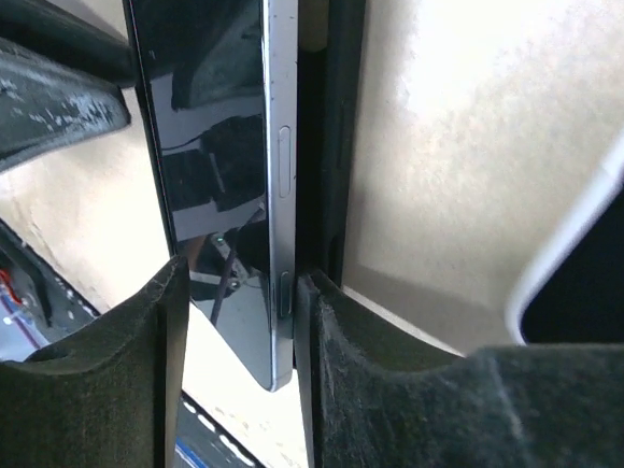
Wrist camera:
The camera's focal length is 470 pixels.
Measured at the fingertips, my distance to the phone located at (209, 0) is 8 cm.
